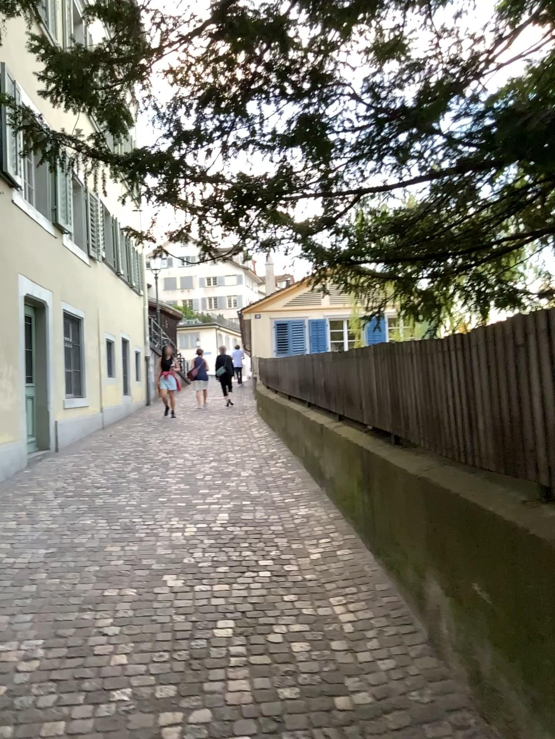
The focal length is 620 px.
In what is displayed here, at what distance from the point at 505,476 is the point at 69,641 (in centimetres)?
219

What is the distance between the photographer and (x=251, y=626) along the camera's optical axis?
317 cm

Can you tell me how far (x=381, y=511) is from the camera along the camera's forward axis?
3.72 meters

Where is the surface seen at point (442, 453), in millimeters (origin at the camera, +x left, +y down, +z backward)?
(-819, 453, -3037)

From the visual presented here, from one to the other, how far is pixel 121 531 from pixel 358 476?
188 cm

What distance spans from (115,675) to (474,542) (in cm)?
164

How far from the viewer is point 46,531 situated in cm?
468

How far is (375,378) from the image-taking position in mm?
4215

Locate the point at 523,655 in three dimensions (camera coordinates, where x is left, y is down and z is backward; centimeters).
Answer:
(-77, 91, -191)

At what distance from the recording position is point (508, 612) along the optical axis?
1977 mm

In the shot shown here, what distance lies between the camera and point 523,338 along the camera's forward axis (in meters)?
2.16

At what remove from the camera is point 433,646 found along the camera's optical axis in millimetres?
2758

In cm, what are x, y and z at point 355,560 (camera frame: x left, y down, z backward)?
(-51, 129, -400)

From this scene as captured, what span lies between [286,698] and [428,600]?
807 millimetres

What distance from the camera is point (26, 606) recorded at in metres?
3.40

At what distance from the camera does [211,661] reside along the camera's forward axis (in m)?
2.81

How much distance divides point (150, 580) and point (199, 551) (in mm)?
563
